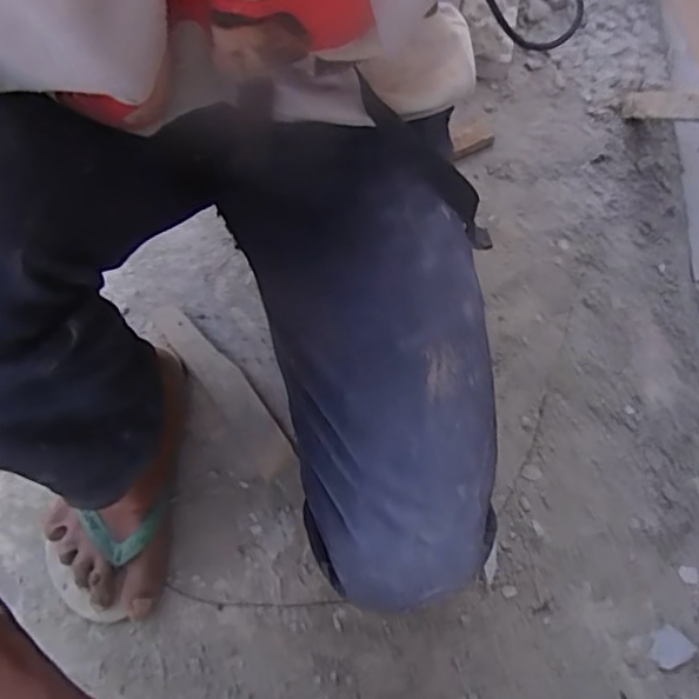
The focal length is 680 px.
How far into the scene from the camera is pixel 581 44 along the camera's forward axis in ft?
2.924

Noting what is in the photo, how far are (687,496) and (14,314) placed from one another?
0.641m

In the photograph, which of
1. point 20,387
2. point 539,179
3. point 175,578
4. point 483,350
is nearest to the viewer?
point 20,387

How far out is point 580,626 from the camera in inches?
24.57

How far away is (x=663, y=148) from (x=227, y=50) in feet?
2.271

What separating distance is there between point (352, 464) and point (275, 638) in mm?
255

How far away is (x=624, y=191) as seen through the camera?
2.636 feet

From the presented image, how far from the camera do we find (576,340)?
0.733 m

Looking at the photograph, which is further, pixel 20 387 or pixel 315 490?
pixel 315 490

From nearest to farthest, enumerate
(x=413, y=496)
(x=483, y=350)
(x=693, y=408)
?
(x=413, y=496)
(x=483, y=350)
(x=693, y=408)

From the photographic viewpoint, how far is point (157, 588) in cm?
61.5

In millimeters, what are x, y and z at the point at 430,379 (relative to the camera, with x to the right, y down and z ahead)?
(54, 20, 453)

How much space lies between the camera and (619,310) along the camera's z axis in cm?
74.8

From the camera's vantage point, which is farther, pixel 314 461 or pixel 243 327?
pixel 243 327

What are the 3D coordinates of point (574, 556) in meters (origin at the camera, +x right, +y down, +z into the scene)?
(0.215, 0.197, 0.648)

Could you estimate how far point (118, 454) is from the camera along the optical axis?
1.640 ft

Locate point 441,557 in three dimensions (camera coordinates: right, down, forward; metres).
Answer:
(0.060, 0.135, 0.441)

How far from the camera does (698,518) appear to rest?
0.659 m

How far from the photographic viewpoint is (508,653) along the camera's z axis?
2.015ft

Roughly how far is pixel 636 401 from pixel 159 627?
519 millimetres

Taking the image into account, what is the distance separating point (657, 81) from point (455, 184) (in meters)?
0.531

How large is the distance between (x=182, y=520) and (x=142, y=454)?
5.32 inches

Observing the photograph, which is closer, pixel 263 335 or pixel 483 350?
pixel 483 350
